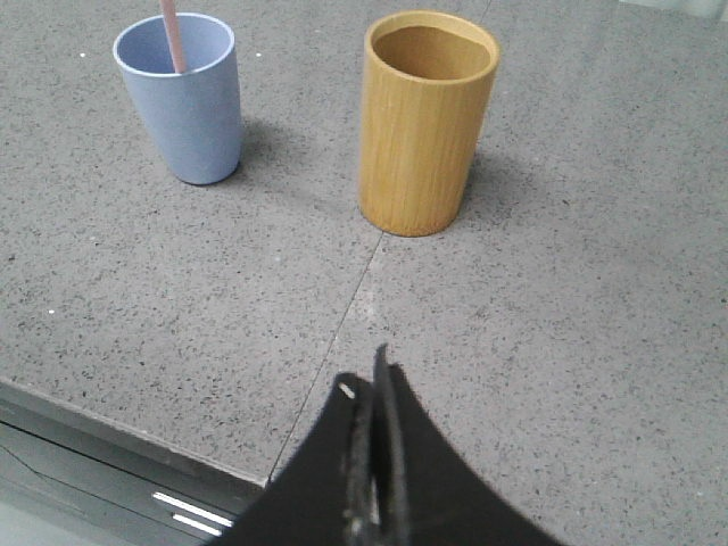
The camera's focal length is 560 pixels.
Camera distance of point (266, 422)? In inches, please.
Answer: 12.7 inches
Camera distance of point (175, 173)? In inches, please.
Answer: 17.2 inches
Camera distance of point (415, 462)? In inches, please.
Answer: 3.1 inches
Camera distance of point (198, 131)? In inches, please.
Answer: 15.3 inches
Camera distance of point (480, 480)? In inches, please.
Answer: 2.9 inches
